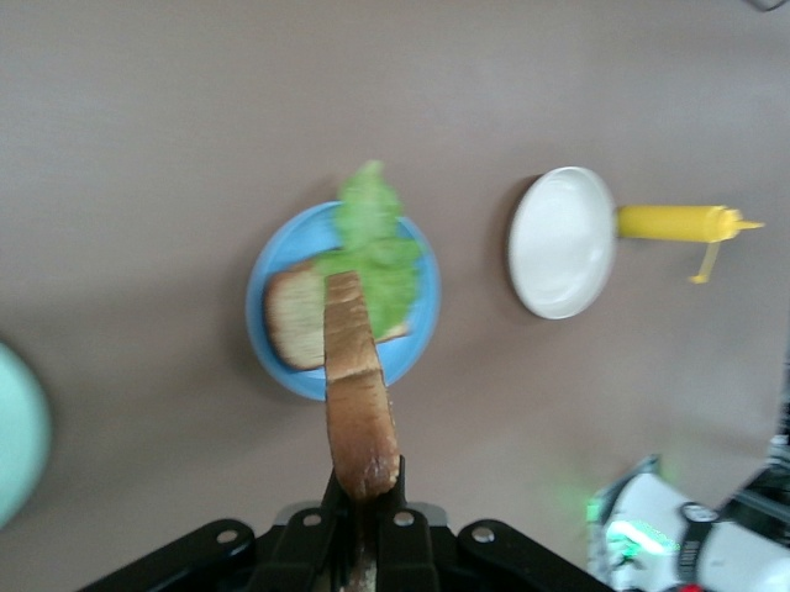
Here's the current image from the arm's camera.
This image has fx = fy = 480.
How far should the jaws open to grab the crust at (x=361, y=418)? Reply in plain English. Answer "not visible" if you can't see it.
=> 1.7 cm
